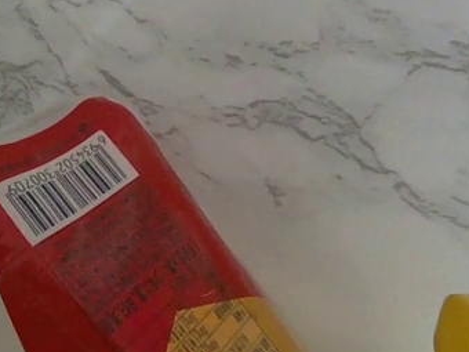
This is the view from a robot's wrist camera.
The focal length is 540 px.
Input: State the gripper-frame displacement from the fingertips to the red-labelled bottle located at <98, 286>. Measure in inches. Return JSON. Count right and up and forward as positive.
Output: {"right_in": -0.4, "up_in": 0.5, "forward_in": -0.2}
